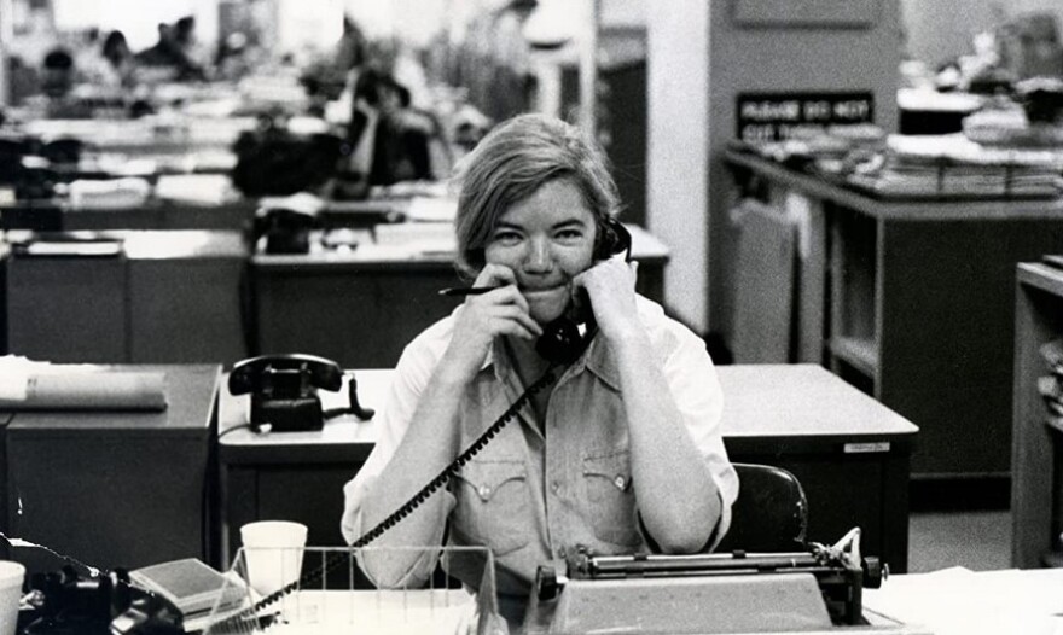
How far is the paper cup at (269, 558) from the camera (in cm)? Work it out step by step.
Opposite edges: (264, 520), (264, 596)
Physical size ≈ 9.9 cm
Apparent size = 596 − 520 = 76 px
Focal length ≈ 1640 px
Distance from the camera = focal length × physical size / apparent size = 1640 × 9.9 / 76 = 213.6 cm
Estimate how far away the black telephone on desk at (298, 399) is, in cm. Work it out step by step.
Opposite edges: (228, 390), (356, 384)
Physical size ≈ 26.4 cm
Apparent size = √((356 − 228)² + (390 − 384)²) = 128 px
Distance from the camera = focal length × physical size / apparent size = 1640 × 26.4 / 128 = 338.2 cm
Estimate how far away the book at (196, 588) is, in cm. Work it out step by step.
Opposite edges: (130, 571), (247, 595)
Physical size ≈ 15.2 cm
Apparent size = √((247 − 130)² + (595 − 571)²) = 119 px
Distance from the camera = focal length × physical size / apparent size = 1640 × 15.2 / 119 = 209.5 cm
